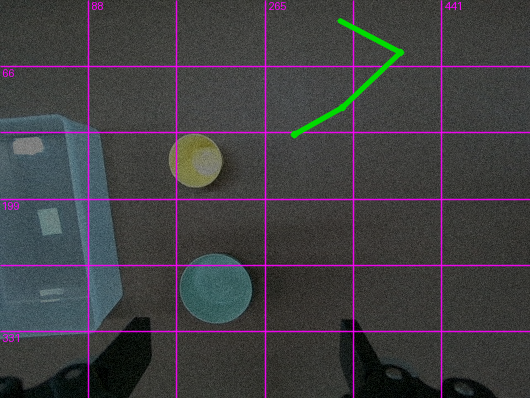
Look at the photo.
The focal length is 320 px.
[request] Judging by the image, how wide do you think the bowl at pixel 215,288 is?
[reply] 0.128 m
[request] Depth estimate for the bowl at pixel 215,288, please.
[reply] 0.583 m
